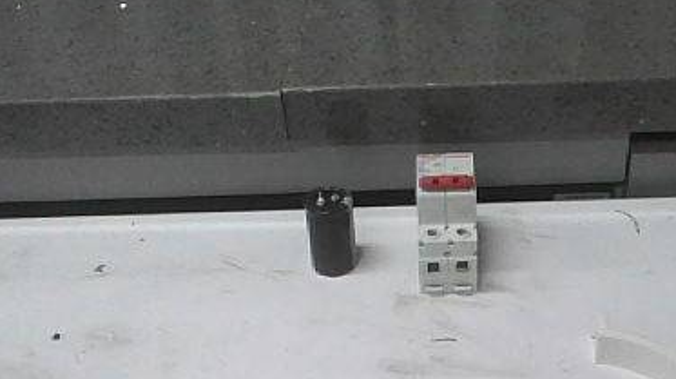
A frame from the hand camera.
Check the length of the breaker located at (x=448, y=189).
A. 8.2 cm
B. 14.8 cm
A.
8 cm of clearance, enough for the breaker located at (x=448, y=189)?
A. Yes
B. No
A.
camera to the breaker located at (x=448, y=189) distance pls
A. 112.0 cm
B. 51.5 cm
B.
